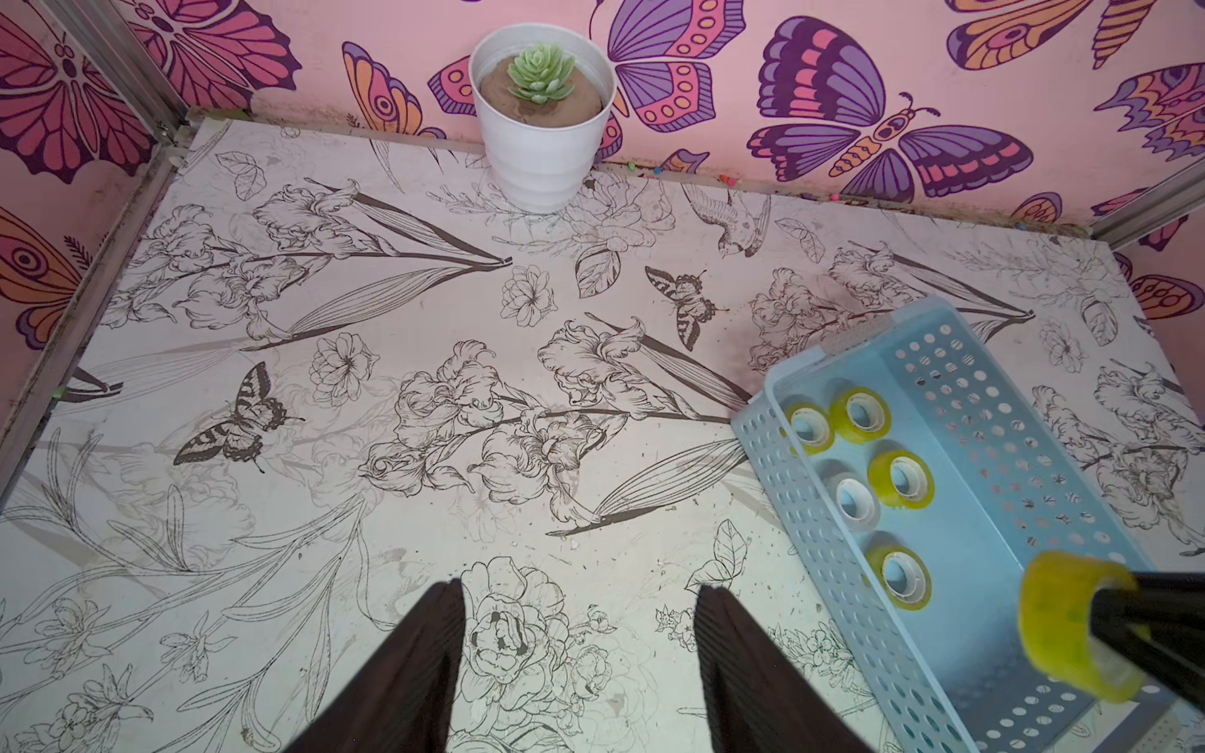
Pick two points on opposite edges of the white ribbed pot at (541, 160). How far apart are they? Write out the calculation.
Actual size ≈ 12.8 cm
Edge pixels: (480, 129), (611, 102)
Size in pixels = sqrt((611 - 480)^2 + (129 - 102)^2) = 134 px
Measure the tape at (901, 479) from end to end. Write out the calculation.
Actual size ≈ 5.6 cm
Edge pixels: (869, 479), (932, 479)
Size in pixels = 932 - 869 = 63 px
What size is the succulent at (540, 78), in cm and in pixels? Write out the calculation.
Actual size ≈ 5.3 cm
Edge pixels: (540, 104), (542, 43)
Size in pixels = sqrt((542 - 540)^2 + (104 - 43)^2) = 61 px
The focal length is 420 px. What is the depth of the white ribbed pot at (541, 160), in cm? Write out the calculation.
Distance from the camera = focal length * actual size / size in pixels = 420 * 12.8 / 134 = 40.1 cm
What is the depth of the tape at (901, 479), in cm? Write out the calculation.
Distance from the camera = focal length * actual size / size in pixels = 420 * 5.6 / 63 = 37.3 cm
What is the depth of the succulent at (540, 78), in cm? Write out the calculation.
Distance from the camera = focal length * actual size / size in pixels = 420 * 5.3 / 61 = 36.5 cm
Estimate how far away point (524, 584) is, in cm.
32.7
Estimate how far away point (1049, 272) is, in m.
0.518
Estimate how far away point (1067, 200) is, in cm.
53.5
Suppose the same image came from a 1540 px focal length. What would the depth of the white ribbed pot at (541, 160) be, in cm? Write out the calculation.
Distance from the camera = focal length * actual size / size in pixels = 1540 * 12.8 / 134 = 147.1 cm
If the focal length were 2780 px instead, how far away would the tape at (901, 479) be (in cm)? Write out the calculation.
Distance from the camera = focal length * actual size / size in pixels = 2780 * 5.6 / 63 = 247.1 cm
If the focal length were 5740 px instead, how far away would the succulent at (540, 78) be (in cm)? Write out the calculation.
Distance from the camera = focal length * actual size / size in pixels = 5740 * 5.3 / 61 = 498.7 cm
